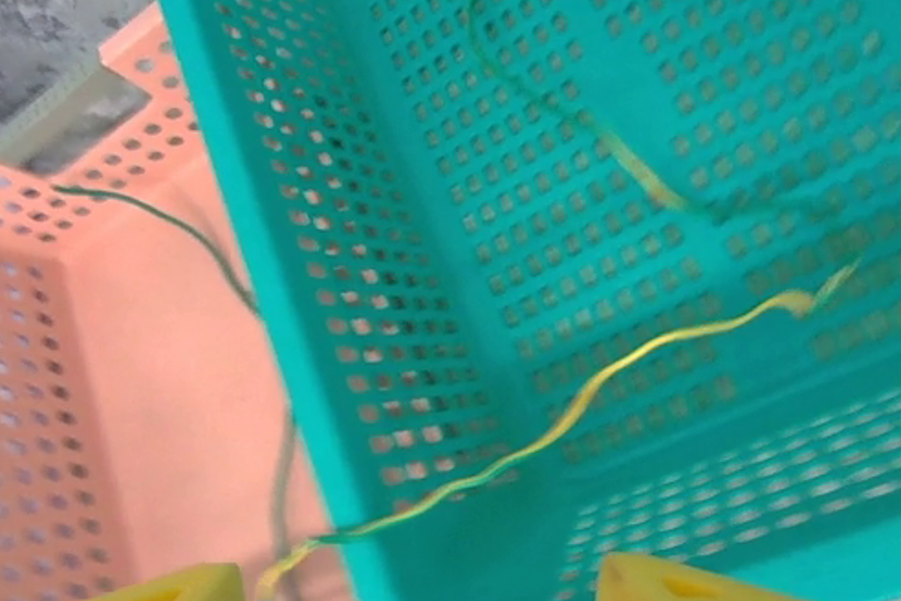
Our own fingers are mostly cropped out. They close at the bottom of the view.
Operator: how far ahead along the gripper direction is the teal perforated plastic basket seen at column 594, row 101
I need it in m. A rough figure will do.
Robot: 0.24 m forward.
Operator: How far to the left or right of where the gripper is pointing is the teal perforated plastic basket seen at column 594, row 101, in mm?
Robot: 75 mm right, approximately.
